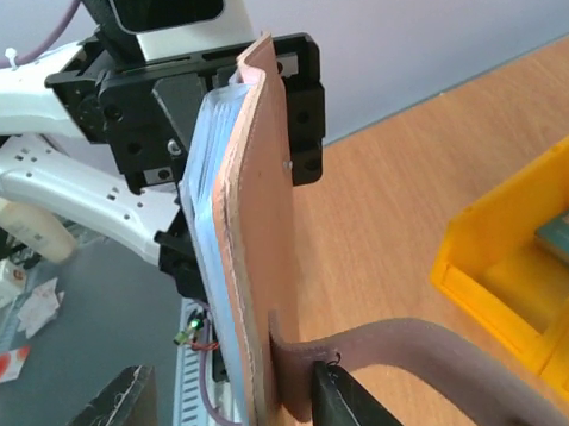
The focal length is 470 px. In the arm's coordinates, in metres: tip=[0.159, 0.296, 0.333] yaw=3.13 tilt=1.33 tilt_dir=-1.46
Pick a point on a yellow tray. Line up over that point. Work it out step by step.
Yellow tray: at (542, 311)
Spot straight below the gripper: below the image
Gap right in the image ≈ 0.128 m
Gap up in the image ≈ 0.192 m
Image right, in the arm's axes = (cos(yaw), sin(yaw)) = (cos(3.13), sin(3.13)) = (-1.000, 0.012)
Image up, in the arm's axes = (-sin(yaw), cos(yaw)) = (-0.012, -1.000)
Move = gap right × image right + gap up × image up = 0.128 × (-1.000, 0.012) + 0.192 × (-0.012, -1.000) = (-0.130, -0.190) m
Target = tip + move = (0.159, 0.296) + (-0.130, -0.190) = (0.029, 0.106) m
Distance to move = √((-0.130)² + (-0.190)²) = 0.230 m
Lined up to begin with (within 0.02 m)? 0.230 ≥ 0.02, so no
